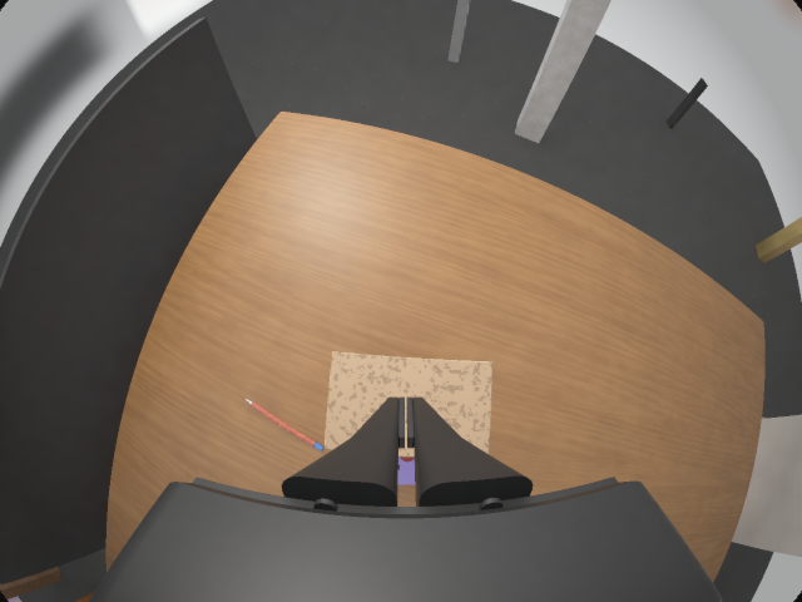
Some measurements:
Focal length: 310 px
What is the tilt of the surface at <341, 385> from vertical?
about 90°
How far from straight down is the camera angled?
about 17°
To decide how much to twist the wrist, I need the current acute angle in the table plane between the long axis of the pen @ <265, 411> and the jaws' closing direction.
about 27°
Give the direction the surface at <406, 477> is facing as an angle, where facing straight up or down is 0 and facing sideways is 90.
about 0°
